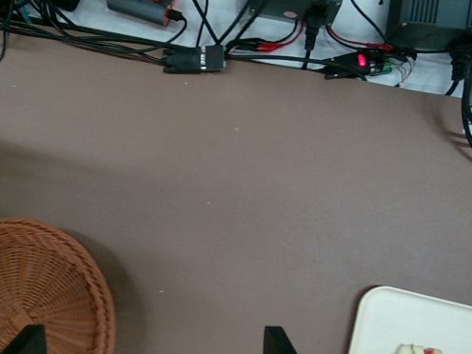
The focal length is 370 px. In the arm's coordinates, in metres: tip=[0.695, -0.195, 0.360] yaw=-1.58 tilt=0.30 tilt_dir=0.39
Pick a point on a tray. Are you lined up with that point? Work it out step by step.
Tray: pixel (391, 326)
Spot straight below the gripper: (206, 278)
Gap right in the picture ≈ 0.242 m
Gap up in the picture ≈ -0.064 m
Picture right, in the arm's axes = (cos(yaw), sin(yaw)) = (cos(-1.58), sin(-1.58)) = (-0.009, -1.000)
Picture up, in the arm's axes = (-sin(yaw), cos(yaw)) = (1.000, -0.009)
Move = gap right × picture right + gap up × picture up = 0.242 × (-0.009, -1.000) + (-0.064) × (1.000, -0.009) = (-0.066, -0.241) m
Goal = tip + move = (0.695, -0.195) + (-0.066, -0.241) = (0.629, -0.436) m
Length of the move = √((-0.066)² + (-0.241)²) = 0.250 m
Lined up (within 0.02 m)? 0.250 ≥ 0.02, so no
